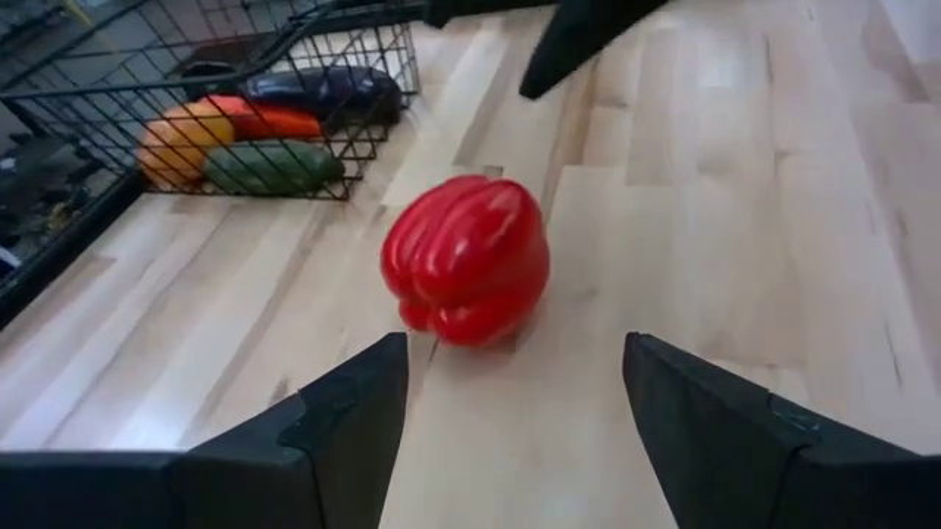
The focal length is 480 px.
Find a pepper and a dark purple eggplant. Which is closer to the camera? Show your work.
Pepper: pixel (465, 247), depth ≈ 20.5 cm
Dark purple eggplant: pixel (347, 94), depth ≈ 42.4 cm
Compare the depths: 20.5 < 42.4
Closer to the camera: pepper
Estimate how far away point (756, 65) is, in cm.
36.4
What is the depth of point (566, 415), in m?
0.22
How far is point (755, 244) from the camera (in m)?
0.26
